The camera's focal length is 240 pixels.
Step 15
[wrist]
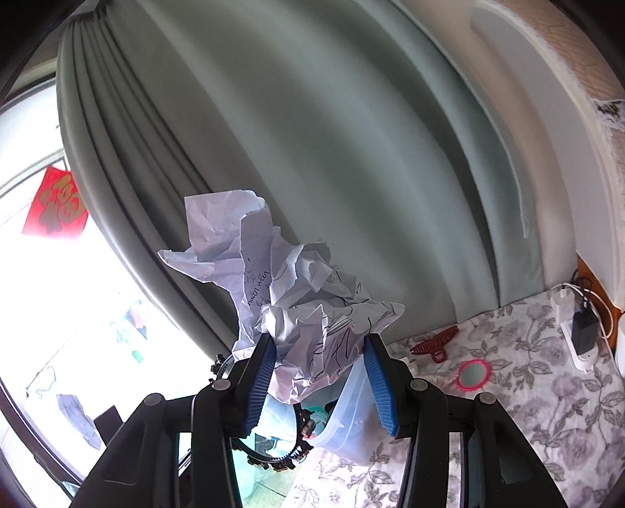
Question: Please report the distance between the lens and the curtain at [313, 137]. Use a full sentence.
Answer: The distance from the camera to the curtain at [313, 137] is 36.6 cm.

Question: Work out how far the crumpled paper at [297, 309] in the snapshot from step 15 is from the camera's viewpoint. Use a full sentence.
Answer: From the lens, the crumpled paper at [297, 309] in the snapshot from step 15 is about 11.7 cm away.

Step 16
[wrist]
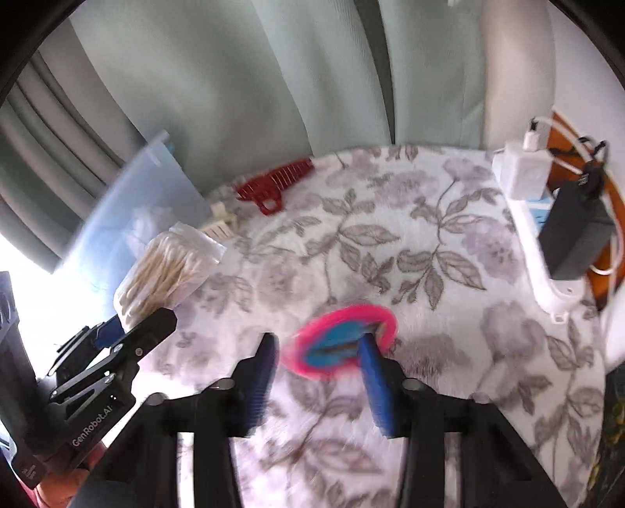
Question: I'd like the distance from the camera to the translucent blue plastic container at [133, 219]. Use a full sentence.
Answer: From the lens, the translucent blue plastic container at [133, 219] is about 20.7 cm away.

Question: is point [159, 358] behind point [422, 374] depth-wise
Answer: yes

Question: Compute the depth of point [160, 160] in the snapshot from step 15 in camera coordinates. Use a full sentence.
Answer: From the lens, point [160, 160] in the snapshot from step 15 is about 40.7 cm away.

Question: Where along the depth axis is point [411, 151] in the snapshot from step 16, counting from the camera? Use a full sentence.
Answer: Along the camera's viewing axis, point [411, 151] in the snapshot from step 16 is 26.0 cm out.

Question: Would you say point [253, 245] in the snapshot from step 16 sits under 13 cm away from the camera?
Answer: no

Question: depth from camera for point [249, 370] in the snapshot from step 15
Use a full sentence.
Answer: The estimated depth of point [249, 370] in the snapshot from step 15 from the camera is 8.8 cm.

